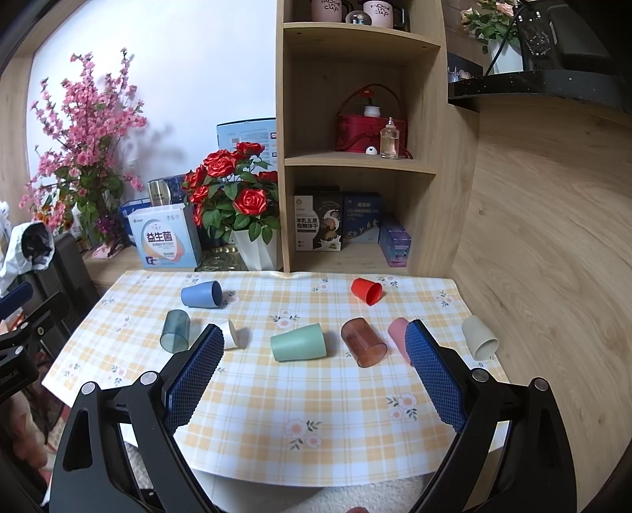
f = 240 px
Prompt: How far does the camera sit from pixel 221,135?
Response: ~31.4 inches

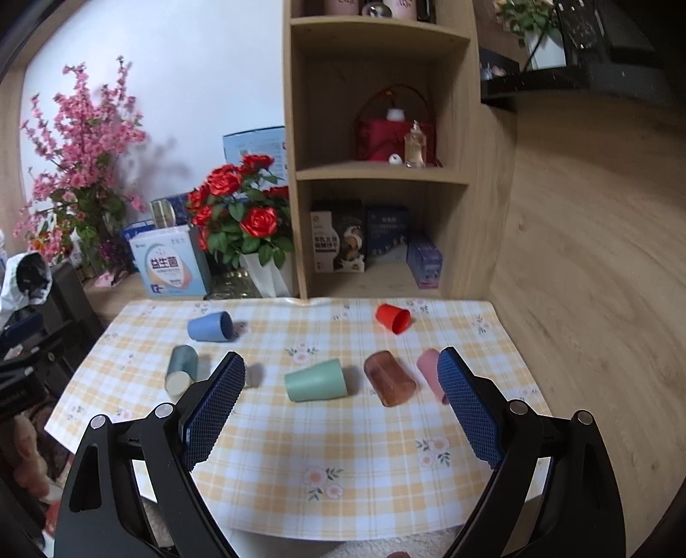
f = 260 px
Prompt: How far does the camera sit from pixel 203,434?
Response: ~2.8 inches

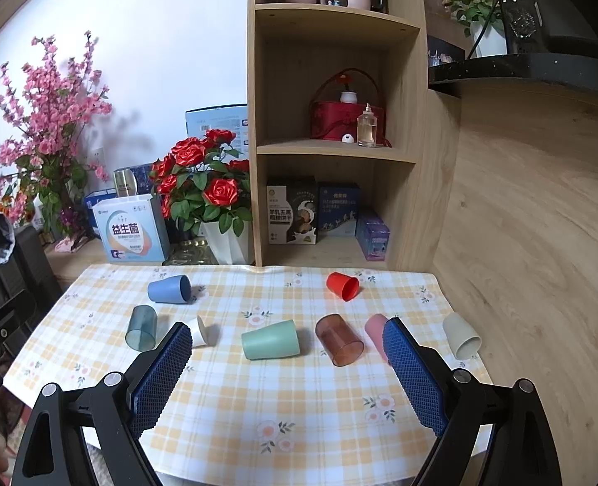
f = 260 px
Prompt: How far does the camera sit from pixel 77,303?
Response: ~21.9 inches

